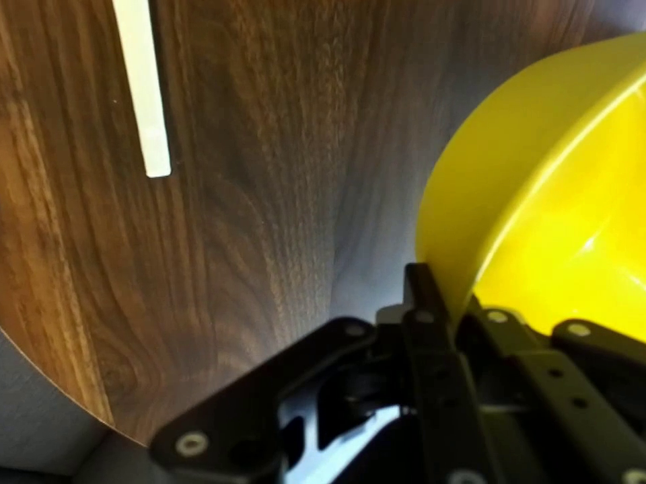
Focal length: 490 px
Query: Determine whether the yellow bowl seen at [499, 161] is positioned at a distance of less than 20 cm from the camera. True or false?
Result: True
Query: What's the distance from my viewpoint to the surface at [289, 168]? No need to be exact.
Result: About 26 cm
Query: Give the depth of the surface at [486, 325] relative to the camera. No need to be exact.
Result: About 12 cm
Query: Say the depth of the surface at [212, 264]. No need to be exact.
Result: About 27 cm
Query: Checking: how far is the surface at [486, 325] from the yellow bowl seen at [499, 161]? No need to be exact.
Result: About 4 cm
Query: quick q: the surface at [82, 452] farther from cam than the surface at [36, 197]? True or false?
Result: True
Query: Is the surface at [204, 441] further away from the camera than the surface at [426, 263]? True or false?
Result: False
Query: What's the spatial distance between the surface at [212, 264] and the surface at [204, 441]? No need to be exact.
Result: About 19 cm
